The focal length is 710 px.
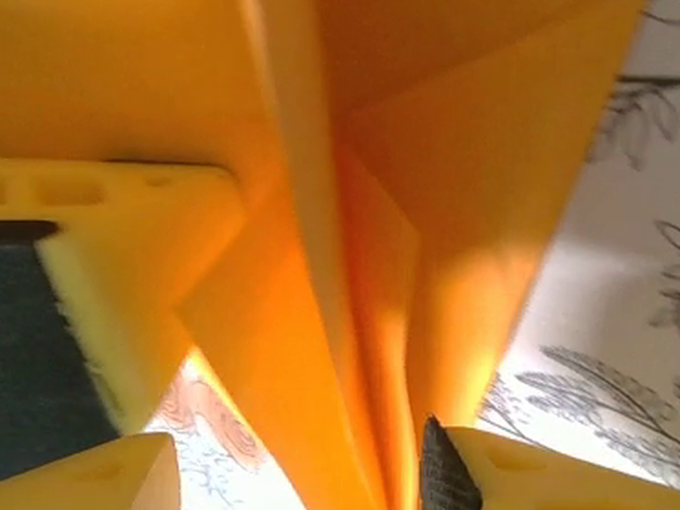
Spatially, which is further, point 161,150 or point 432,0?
point 161,150

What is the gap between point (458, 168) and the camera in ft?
0.314

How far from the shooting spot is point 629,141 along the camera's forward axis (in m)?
0.083

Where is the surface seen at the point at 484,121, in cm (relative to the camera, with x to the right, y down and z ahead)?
(1.8, -1.7, 9.1)

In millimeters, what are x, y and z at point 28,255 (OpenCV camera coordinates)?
(-35, 0, 79)

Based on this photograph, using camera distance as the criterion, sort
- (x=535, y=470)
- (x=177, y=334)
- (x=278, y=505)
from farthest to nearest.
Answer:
(x=278, y=505) > (x=177, y=334) > (x=535, y=470)

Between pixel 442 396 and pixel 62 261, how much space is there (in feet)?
0.200

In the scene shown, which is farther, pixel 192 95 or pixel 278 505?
pixel 278 505

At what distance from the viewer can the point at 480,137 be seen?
0.303 ft

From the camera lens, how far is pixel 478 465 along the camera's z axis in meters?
0.081

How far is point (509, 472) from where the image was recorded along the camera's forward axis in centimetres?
7.9

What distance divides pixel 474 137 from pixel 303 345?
43 mm

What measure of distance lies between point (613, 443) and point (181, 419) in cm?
14.9

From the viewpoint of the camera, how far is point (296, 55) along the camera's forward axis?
9.4 centimetres

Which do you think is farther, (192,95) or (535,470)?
(192,95)

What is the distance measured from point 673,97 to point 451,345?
48mm

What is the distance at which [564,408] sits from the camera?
0.106m

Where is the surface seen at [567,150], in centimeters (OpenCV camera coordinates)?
(2.8, -1.3, 8.8)

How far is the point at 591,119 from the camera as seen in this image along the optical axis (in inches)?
3.34

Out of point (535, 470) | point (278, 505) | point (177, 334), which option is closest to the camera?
point (535, 470)

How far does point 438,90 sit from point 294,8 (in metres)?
0.022

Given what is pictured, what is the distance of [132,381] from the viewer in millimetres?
95
